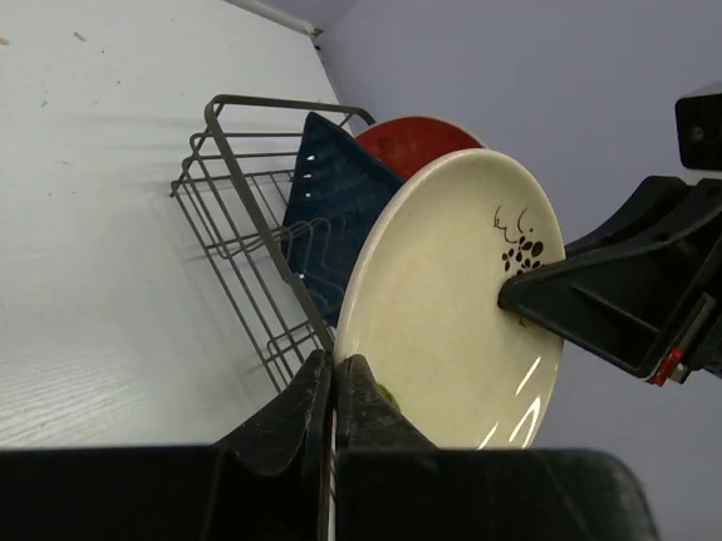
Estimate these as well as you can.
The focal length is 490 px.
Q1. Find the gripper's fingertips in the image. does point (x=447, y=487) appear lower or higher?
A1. In the image, point (x=447, y=487) appears lower than the gripper's fingertips.

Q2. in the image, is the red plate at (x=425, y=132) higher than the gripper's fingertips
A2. Yes.

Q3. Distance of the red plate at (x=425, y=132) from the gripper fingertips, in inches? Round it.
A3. The distance from the fingertips to the red plate at (x=425, y=132) is 15 inches.

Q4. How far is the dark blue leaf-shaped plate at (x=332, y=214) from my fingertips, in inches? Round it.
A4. Measured at the fingertips, my distance to the dark blue leaf-shaped plate at (x=332, y=214) is 13 inches.

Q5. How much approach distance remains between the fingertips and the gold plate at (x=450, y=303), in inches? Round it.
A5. Along where the gripper points, the separation between its tips and the gold plate at (x=450, y=303) is 2 inches.

